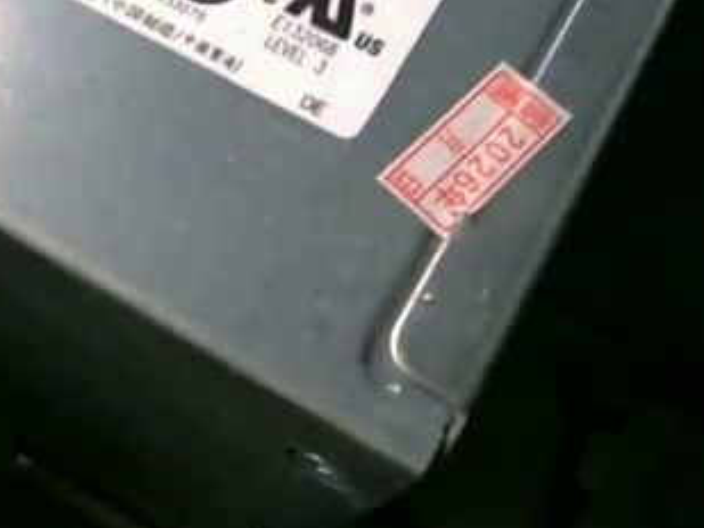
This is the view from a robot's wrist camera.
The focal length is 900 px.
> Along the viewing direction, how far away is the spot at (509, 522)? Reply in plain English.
From where the picture was taken, the spot at (509, 522) is about 0.214 m away.
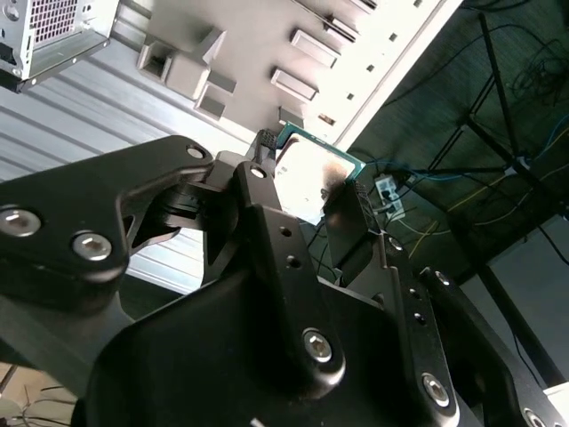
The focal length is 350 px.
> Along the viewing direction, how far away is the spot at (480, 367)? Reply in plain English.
From where the picture was taken, the spot at (480, 367) is about 0.095 m away.
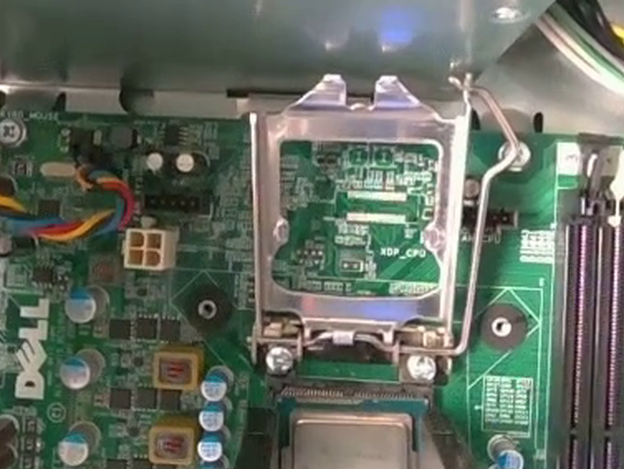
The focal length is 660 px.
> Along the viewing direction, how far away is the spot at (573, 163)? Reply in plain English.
From where the picture was taken, the spot at (573, 163) is about 0.164 m away.
